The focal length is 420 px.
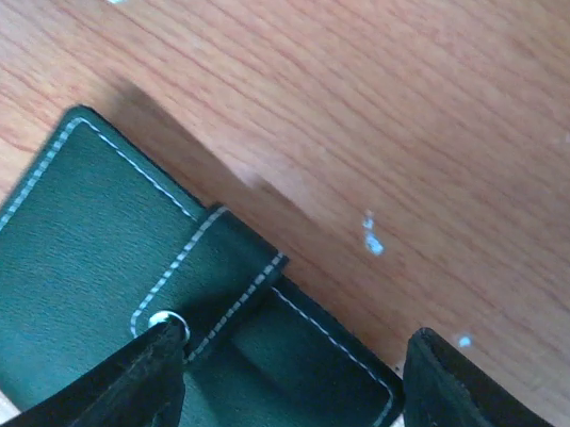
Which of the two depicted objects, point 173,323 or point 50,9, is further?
point 50,9

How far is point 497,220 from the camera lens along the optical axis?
0.094 meters

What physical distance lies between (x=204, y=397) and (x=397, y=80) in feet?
0.283

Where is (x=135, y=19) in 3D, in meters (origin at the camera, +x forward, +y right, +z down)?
(0.107, -0.039, -0.050)

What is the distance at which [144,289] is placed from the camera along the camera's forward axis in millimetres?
97

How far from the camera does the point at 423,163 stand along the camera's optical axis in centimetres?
9.6

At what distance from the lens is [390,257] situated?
0.331 ft

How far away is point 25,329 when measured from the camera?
0.350 ft

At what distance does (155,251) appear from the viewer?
0.096 meters

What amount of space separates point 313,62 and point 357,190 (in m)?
0.032

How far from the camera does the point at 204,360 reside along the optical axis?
96 mm

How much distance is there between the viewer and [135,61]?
10.8cm

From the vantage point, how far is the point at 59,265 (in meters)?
0.102

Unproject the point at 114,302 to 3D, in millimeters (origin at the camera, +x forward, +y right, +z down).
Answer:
(100, -40, 21)

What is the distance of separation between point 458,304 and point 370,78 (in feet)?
0.188

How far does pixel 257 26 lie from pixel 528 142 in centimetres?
6.9

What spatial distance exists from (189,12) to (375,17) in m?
0.046

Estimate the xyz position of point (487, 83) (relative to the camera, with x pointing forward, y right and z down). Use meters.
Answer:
(0.091, 0.045, -0.029)
